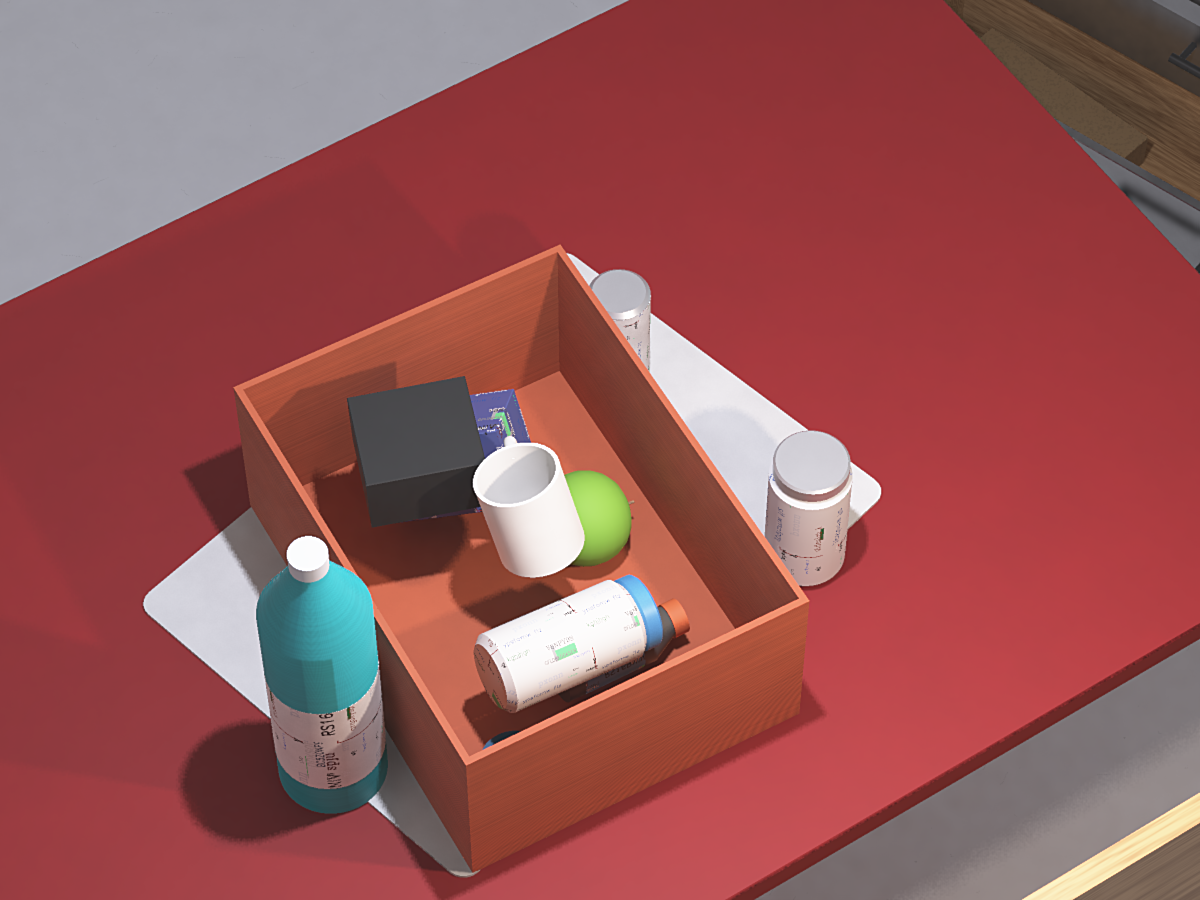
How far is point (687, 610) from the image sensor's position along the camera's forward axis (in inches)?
116.50

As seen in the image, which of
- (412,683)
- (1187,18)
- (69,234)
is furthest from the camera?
(69,234)

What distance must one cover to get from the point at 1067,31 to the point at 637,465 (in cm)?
129.7

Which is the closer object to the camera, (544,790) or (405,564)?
(544,790)

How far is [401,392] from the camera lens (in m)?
2.882

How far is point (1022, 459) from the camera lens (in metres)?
3.053

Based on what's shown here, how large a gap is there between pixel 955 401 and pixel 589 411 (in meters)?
0.316

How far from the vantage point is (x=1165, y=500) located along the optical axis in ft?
9.937

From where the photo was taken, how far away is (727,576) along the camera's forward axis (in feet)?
9.545

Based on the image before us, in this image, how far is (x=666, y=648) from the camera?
2938 millimetres

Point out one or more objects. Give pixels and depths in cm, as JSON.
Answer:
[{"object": "jar", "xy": [567, 643], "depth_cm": 280.5}]

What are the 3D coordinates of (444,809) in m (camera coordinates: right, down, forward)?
(-0.122, 0.283, 2.819)

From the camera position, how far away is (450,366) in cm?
300.8

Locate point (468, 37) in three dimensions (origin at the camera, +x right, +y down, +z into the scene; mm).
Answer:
(-163, -513, 4451)

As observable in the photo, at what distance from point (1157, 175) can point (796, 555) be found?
131.7 cm

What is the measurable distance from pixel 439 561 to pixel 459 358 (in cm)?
17.2

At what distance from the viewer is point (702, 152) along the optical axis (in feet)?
10.651

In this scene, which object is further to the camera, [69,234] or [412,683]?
[69,234]
